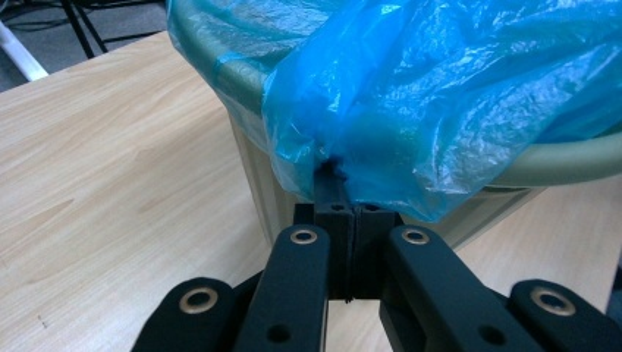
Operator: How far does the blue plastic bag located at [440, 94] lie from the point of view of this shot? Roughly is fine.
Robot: 10 cm
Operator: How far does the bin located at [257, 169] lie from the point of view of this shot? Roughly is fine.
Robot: 18 cm
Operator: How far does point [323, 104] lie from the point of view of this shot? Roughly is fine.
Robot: 9 cm
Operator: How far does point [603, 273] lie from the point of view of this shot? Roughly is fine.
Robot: 28 cm
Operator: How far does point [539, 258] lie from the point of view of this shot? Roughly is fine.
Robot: 28 cm
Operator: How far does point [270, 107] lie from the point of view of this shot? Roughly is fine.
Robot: 9 cm
